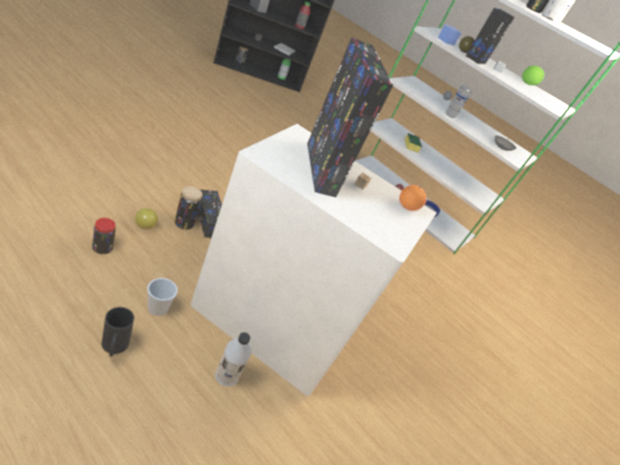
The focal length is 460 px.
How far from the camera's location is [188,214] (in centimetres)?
157.1

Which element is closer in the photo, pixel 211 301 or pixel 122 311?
pixel 122 311

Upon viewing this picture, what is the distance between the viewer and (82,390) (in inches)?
43.22

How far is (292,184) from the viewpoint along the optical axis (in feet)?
3.40

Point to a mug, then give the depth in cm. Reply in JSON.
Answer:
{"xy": [117, 335], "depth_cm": 114.3}

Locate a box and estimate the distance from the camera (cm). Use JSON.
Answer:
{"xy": [347, 116], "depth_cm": 93.9}

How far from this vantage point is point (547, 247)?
2.56 meters

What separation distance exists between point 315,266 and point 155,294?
21.21 inches

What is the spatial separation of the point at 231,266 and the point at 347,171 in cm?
43.0

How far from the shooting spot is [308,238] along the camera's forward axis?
3.484 ft

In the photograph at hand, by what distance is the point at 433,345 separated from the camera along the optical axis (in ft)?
5.41

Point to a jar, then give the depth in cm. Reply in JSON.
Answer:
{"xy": [188, 207], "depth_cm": 155.1}

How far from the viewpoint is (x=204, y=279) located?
1306 mm

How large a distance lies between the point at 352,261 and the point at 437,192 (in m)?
1.68

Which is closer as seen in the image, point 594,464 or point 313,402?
point 313,402

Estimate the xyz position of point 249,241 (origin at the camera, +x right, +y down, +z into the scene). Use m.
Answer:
(-0.153, 0.023, 1.157)

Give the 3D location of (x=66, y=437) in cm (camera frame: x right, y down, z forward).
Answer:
(-53.9, 45.3, 101.3)

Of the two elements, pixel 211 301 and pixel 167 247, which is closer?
pixel 211 301

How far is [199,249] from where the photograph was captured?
1.58 m

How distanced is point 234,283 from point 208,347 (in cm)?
21.6
